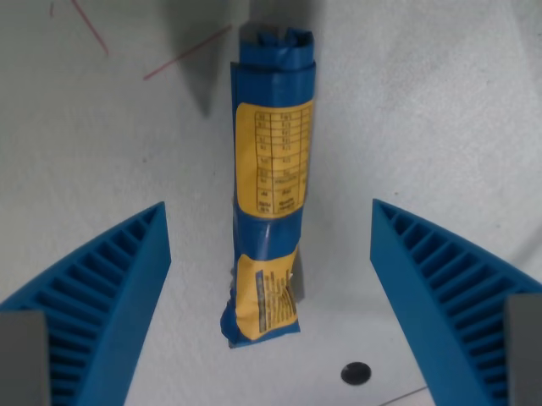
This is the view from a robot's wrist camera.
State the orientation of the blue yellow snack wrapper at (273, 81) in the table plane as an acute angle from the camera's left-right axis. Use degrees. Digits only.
89
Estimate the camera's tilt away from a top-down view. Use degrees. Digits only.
26
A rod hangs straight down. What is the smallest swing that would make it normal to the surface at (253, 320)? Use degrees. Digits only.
12
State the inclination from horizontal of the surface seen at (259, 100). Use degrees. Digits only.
32
